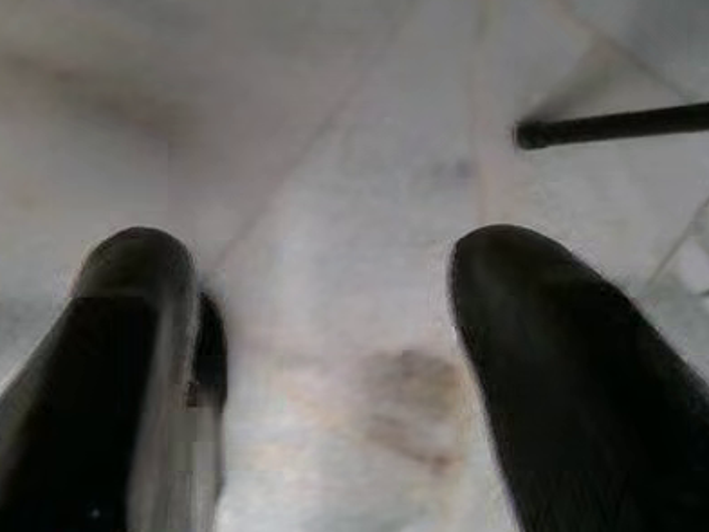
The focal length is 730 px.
Distance of the spot at pixel (430, 458) from the lens? A rough figure will do. Write numbers in words.
Answer: sixty-six centimetres
closer to camera: the spot at pixel (347, 92) or the spot at pixel (2, 404)?
Answer: the spot at pixel (2, 404)
From where this photo was taken, how far away is the spot at pixel (190, 128)? A rough figure will do. Write numbers in words.
Answer: sixty-one centimetres
what's the real distance the spot at pixel (596, 82) to the spot at pixel (2, 404)
A rough figure will do. Write numbers in words.
Answer: sixty-four centimetres
Which one's further back, the spot at pixel (92, 278) or the spot at pixel (457, 121)?
Answer: the spot at pixel (457, 121)
From the camera, how far is the spot at pixel (596, 82)? A rough figure will do. Write numbers in words.
Answer: sixty-four centimetres
I'm wondering how far the spot at pixel (430, 458) is from the spot at pixel (347, 92). A rough figure will do. Write numbers in words.
Answer: thirty-three centimetres
